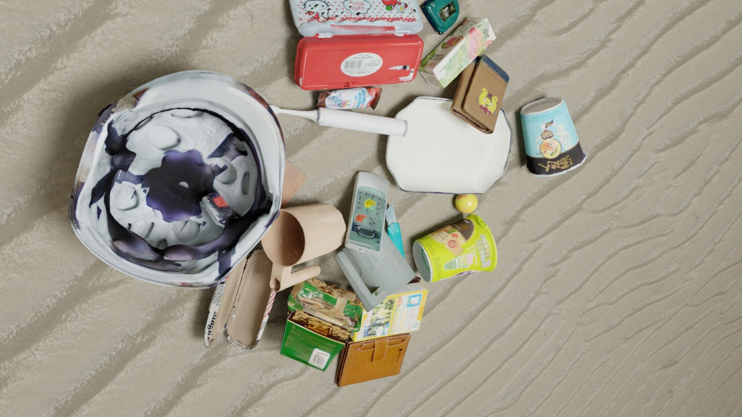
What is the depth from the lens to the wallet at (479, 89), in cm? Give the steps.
Edge pixels: (491, 59), (470, 125)
Physical size across the line of sight ≈ 11.4 cm
Size in the image = √((491 - 470)² + (125 - 59)²) = 69 px
Focal length ≈ 530 px
Distance = focal length · physical size / size in the image = 530 · 11.4 / 69 = 87.6 cm
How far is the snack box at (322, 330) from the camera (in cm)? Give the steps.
Edge pixels: (335, 284), (303, 363)
Physical size across the line of sight ≈ 13.6 cm
Size in the image = √((335 - 303)² + (363 - 284)²) = 85 px
Distance = focal length · physical size / size in the image = 530 · 13.6 / 85 = 84.8 cm
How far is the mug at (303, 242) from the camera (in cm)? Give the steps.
Edge pixels: (282, 208), (282, 290)
Physical size across the line of sight ≈ 12.2 cm
Size in the image = 290 - 208 = 82 px
Distance = focal length · physical size / size in the image = 530 · 12.2 / 82 = 78.9 cm
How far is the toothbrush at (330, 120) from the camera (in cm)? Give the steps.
Edge pixels: (272, 109), (407, 128)
Physical size across the line of sight ≈ 20.2 cm
Size in the image = √((407 - 272)² + (128 - 109)²) = 136 px
Distance = focal length · physical size / size in the image = 530 · 20.2 / 136 = 78.7 cm
